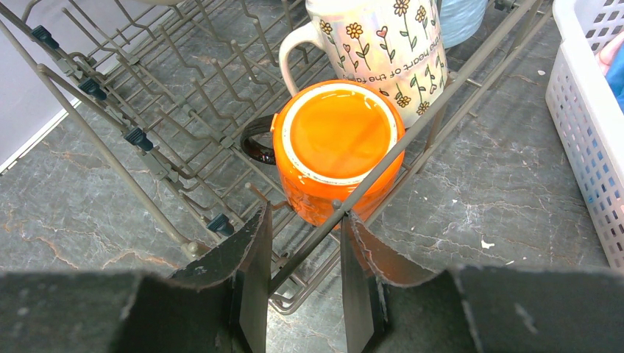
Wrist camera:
**Question:** Would the flower-patterned white mug seen at (377,36) remain out of reach after the fingertips travel 21 cm straight toward it?
**Answer:** No

**Question:** Is the gripper currently left of the orange mug seen at (336,128)?
**Answer:** Yes

**Question:** To drag the flower-patterned white mug seen at (377,36) across to the orange mug seen at (336,128), does it go up or down in the image?
**Answer:** Down

